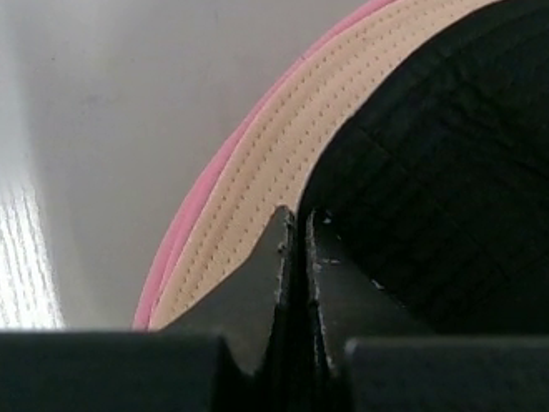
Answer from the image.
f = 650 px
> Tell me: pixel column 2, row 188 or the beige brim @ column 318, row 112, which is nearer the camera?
beige brim @ column 318, row 112
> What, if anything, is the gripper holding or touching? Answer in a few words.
Seemingly the hat's edge
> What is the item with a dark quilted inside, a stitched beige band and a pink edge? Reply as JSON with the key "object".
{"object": "hat"}
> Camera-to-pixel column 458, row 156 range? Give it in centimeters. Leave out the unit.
15.4
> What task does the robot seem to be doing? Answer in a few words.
Handling a hat
